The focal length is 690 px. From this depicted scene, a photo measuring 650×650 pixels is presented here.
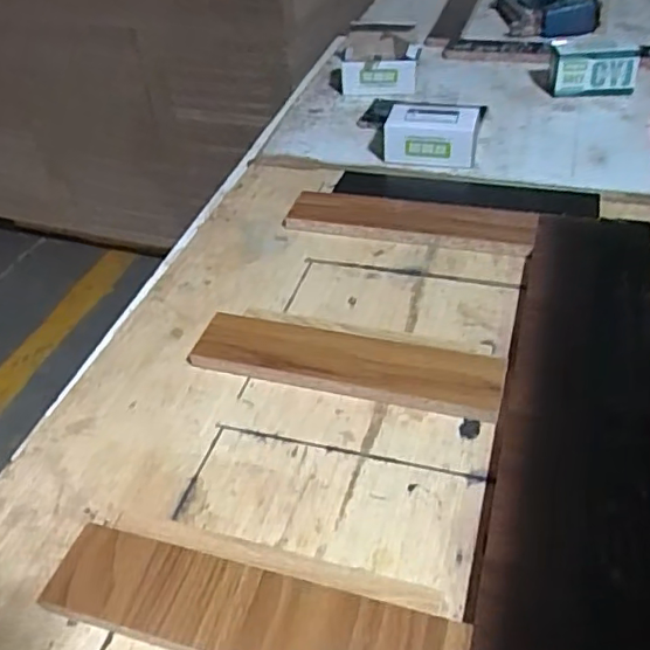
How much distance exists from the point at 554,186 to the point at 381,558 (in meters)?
0.523

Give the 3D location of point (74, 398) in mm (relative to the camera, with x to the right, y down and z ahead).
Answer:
(-222, 65, 607)

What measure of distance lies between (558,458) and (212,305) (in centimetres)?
36.0

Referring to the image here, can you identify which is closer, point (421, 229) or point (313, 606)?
point (313, 606)

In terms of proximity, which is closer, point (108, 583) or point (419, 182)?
point (108, 583)

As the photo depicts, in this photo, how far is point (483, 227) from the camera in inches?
28.99

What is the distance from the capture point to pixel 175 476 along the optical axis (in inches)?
20.88

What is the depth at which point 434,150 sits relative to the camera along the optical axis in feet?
2.805

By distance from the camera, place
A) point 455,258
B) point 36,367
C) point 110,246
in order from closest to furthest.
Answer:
point 455,258 < point 36,367 < point 110,246

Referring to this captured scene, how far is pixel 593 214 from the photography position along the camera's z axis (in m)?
0.743

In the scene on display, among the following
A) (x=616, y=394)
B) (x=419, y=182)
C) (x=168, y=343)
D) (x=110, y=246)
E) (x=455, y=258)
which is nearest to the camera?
(x=616, y=394)

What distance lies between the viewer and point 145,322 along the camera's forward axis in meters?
0.677

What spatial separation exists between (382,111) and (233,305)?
488mm

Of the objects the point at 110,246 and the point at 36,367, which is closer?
the point at 36,367

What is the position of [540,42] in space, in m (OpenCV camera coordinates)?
(0.370, -0.484, 1.175)

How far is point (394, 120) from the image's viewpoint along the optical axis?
2.853 ft

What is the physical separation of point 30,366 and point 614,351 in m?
1.791

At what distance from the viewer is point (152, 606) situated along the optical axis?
17.13 inches

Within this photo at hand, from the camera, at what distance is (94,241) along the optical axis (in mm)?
2244

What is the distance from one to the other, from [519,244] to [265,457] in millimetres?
357

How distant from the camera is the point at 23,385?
74.69 inches

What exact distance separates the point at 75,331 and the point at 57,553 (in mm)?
1652

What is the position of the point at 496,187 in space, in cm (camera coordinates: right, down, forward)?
(20.4, -16.4, 81.6)
